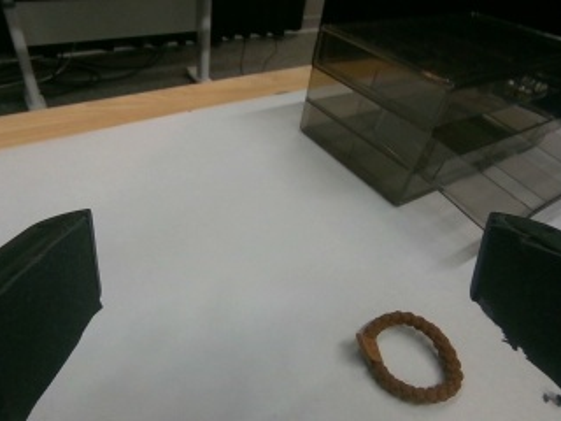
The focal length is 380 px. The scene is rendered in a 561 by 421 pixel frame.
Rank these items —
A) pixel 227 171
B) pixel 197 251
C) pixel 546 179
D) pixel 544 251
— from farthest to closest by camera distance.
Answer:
pixel 546 179 → pixel 227 171 → pixel 197 251 → pixel 544 251

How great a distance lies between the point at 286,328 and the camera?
0.220m

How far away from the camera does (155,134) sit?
348 millimetres

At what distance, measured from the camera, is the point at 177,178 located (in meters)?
0.305

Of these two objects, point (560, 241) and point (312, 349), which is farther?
point (312, 349)

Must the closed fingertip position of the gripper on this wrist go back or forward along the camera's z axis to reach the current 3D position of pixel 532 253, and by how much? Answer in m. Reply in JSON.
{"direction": "back", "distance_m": 0.036}

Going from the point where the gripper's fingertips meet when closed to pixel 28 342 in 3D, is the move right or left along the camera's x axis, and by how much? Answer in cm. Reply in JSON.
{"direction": "left", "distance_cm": 4.3}

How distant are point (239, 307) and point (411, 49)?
0.231 m

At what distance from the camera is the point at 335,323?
0.748 ft

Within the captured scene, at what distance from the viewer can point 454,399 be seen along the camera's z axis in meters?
0.206

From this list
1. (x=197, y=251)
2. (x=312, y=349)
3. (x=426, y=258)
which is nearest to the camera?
(x=312, y=349)

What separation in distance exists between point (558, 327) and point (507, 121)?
32.5 cm

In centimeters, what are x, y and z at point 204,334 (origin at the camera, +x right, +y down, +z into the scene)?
(-4.3, 6.9, 20.8)

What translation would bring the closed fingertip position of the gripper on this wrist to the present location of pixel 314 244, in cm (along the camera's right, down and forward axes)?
(2.4, 1.7, 15.9)

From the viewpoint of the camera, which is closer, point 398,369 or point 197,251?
point 398,369

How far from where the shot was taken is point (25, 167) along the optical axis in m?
0.286

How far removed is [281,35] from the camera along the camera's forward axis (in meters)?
2.576

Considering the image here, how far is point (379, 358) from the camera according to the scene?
0.208 metres

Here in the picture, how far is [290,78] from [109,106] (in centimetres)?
24.2

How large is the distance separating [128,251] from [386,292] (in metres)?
0.170

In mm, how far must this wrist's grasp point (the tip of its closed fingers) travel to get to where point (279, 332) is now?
121

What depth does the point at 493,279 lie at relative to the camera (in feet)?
0.285

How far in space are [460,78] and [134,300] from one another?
256mm

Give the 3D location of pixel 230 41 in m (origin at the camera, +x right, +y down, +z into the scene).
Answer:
(-0.318, -1.067, 2.377)

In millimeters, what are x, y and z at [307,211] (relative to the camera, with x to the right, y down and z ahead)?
(20, 1, 299)

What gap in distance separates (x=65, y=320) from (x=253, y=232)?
0.203m

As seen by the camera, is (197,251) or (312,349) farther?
(197,251)
